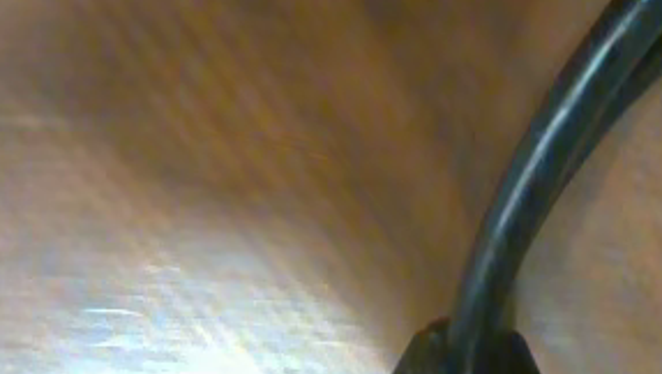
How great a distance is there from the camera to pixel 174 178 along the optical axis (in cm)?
8.3

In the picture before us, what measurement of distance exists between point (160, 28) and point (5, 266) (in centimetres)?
3.0

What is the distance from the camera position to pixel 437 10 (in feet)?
0.249

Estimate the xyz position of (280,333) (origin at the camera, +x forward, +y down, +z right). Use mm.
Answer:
(92, 17, -5)

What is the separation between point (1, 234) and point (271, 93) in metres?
0.031

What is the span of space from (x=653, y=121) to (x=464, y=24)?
0.026 m

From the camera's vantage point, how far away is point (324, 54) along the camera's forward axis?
78 mm

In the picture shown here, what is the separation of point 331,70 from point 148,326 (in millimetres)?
36

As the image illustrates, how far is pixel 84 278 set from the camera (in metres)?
0.087

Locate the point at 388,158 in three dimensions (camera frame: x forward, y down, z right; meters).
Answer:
(0.083, -0.003, 0.007)

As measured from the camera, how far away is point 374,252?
0.289ft

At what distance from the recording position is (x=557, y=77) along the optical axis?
80 millimetres

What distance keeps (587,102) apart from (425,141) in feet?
0.061

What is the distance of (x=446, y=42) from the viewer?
0.078m

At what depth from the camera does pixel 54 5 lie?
0.074 m

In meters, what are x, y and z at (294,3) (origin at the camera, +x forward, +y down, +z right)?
(0.075, -0.018, -0.004)

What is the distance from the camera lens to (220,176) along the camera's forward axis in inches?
3.27
